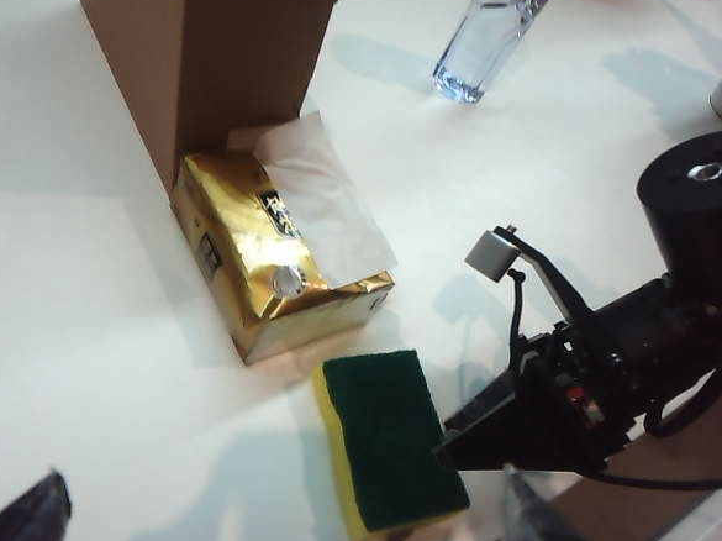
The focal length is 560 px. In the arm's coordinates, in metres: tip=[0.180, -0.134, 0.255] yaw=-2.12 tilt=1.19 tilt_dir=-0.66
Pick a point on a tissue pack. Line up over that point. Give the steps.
Tissue pack: at (275, 304)
Where the gripper would land: below the picture
Offset right in the picture ≈ 0.017 m
Offset up in the picture ≈ 0.158 m
Picture right, in the arm's axes = (cos(yaw), sin(yaw)) = (cos(-2.12), sin(-2.12)) = (-0.522, -0.853)
Picture up, in the arm's axes = (-sin(yaw), cos(yaw)) = (0.853, -0.522)
Move = offset right · picture right + offset up · picture up = 0.017 · (-0.522, -0.853) + 0.158 · (0.853, -0.522) = (0.126, -0.097) m
Target = tip + move = (0.180, -0.134) + (0.126, -0.097) = (0.306, -0.231) m
Distance to move = √(0.126² + (-0.097)²) = 0.159 m
Already lined up (within 0.02 m)? 0.159 ≥ 0.02, so no
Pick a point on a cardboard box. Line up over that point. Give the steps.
Cardboard box: at (210, 51)
Where the gripper would land: below the picture
Offset right in the picture ≈ -0.044 m
Offset up in the picture ≈ 0.262 m
Picture right, in the arm's axes = (cos(yaw), sin(yaw)) = (cos(-2.12), sin(-2.12)) = (-0.522, -0.853)
Picture up, in the arm's axes = (-sin(yaw), cos(yaw)) = (0.853, -0.522)
Move = offset right · picture right + offset up · picture up = -0.044 · (-0.522, -0.853) + 0.262 · (0.853, -0.522) = (0.246, -0.099) m
Target = tip + move = (0.180, -0.134) + (0.246, -0.099) = (0.426, -0.233) m
Distance to move = √(0.246² + (-0.099)²) = 0.265 m
Already lined up (within 0.02 m)? 0.265 ≥ 0.02, so no
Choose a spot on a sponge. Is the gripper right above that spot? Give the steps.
Sponge: at (372, 397)
Where the gripper would land: below the picture
Offset right in the picture ≈ 0.088 m
Offset up in the picture ≈ 0.126 m
Picture right, in the arm's axes = (cos(yaw), sin(yaw)) = (cos(-2.12), sin(-2.12)) = (-0.522, -0.853)
Picture up, in the arm's axes = (-sin(yaw), cos(yaw)) = (0.853, -0.522)
Move = offset right · picture right + offset up · picture up = 0.088 · (-0.522, -0.853) + 0.126 · (0.853, -0.522) = (0.062, -0.141) m
Target = tip + move = (0.180, -0.134) + (0.062, -0.141) = (0.242, -0.275) m
Distance to move = √(0.062² + (-0.141)²) = 0.154 m
Lined up (within 0.02 m)? 0.154 ≥ 0.02, so no
